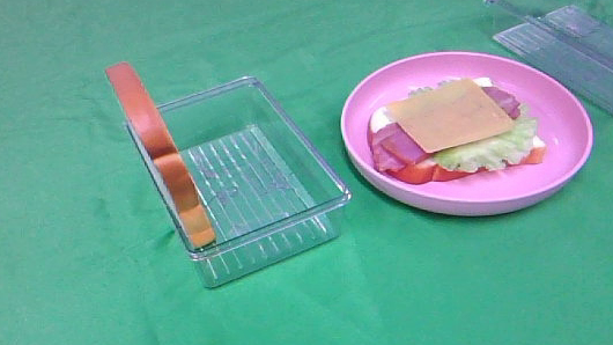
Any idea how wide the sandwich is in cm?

14.0 centimetres

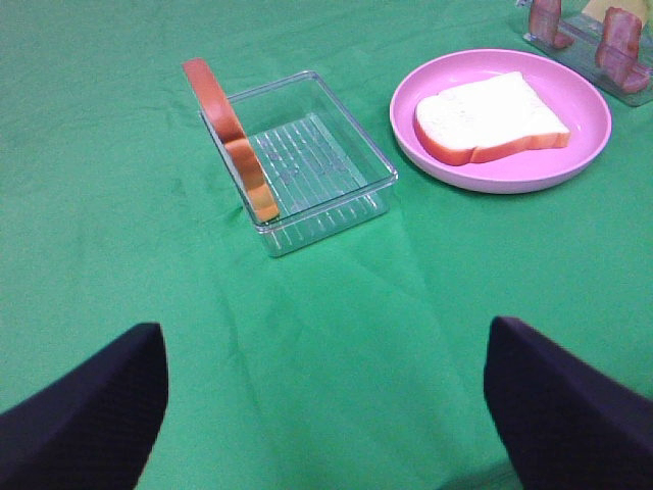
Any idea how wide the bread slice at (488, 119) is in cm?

13.4 centimetres

